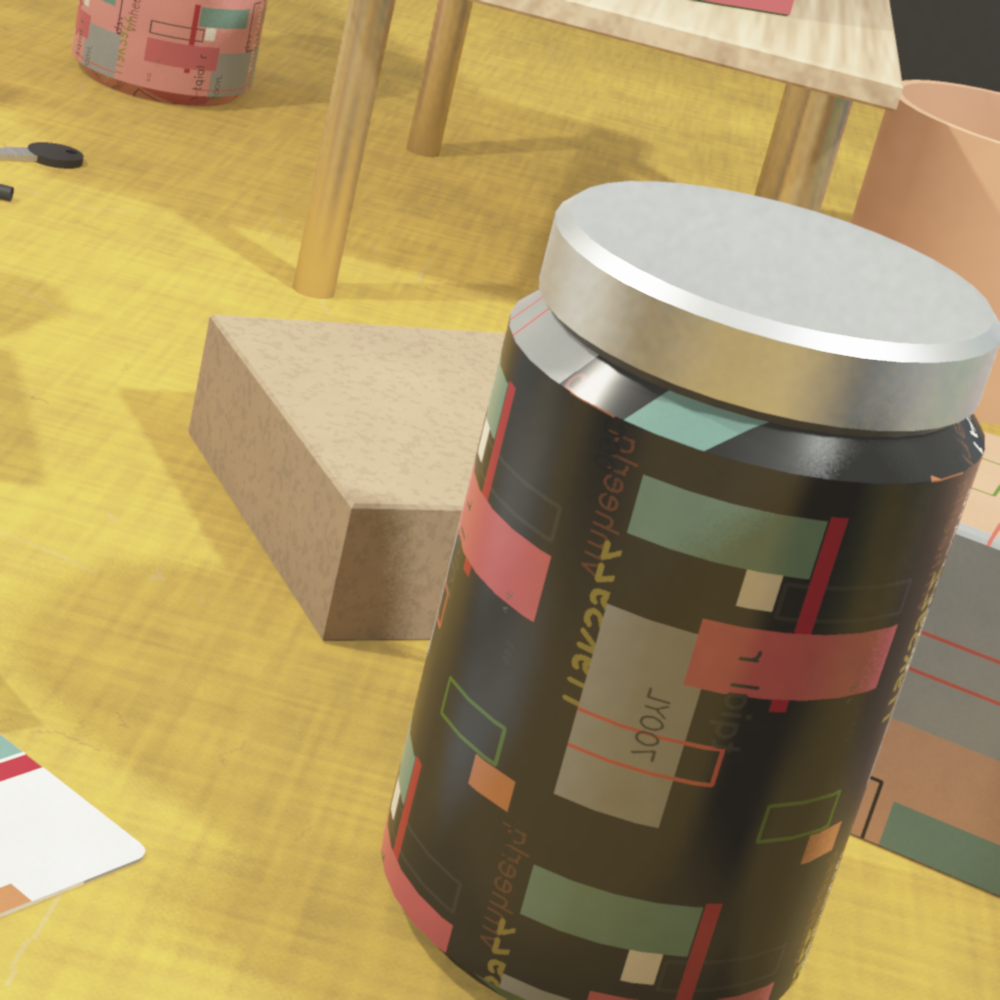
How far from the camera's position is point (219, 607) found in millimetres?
455

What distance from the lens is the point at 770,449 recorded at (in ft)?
1.005

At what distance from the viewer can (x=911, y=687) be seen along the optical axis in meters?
0.414

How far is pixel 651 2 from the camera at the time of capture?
605 millimetres

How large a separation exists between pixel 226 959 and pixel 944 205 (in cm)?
40.1

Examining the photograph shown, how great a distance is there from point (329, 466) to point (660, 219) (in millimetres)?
137

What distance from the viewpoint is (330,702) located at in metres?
0.430

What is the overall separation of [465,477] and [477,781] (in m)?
0.133

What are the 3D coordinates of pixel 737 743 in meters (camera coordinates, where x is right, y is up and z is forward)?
(0.036, -0.037, 0.325)

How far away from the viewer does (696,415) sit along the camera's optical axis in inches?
12.12

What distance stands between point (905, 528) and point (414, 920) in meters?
0.108

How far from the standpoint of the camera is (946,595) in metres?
0.405

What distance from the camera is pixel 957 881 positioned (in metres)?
0.422

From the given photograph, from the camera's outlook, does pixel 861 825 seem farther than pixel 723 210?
Yes

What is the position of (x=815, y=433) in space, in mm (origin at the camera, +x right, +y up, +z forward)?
(46, 10, 309)

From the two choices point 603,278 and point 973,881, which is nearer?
point 603,278

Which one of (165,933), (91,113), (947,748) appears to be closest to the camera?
(165,933)
